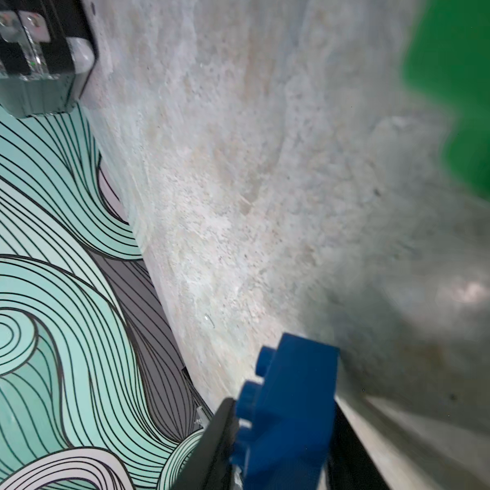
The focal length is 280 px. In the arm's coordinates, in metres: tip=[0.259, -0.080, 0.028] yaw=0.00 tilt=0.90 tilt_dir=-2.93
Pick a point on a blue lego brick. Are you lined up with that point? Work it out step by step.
Blue lego brick: pixel (279, 450)
Spot straight below the gripper: (320, 366)
Error right in the picture ≈ 0.015 m (as if seen from straight overhead; perspective puts the point's pixel left of the landing spot)
Error up in the picture ≈ 0.016 m (as if seen from straight overhead; perspective puts the point's pixel below the landing spot)
Picture right, in the arm's axes = (cos(yaw), sin(yaw)) = (cos(0.00), sin(0.00)) = (1.000, 0.000)
Picture up, in the arm's axes = (-sin(yaw), cos(yaw)) = (0.000, 1.000)
Move = error right × picture right + error up × picture up = 0.015 × (1.000, 0.000) + 0.016 × (0.000, 1.000) = (0.015, 0.016) m
Goal = tip + move = (0.259, -0.080) + (0.015, 0.016) = (0.274, -0.064) m
Length of the move = √(0.015² + 0.016²) = 0.022 m
Lined up (within 0.02 m)? 0.022 ≥ 0.02, so no
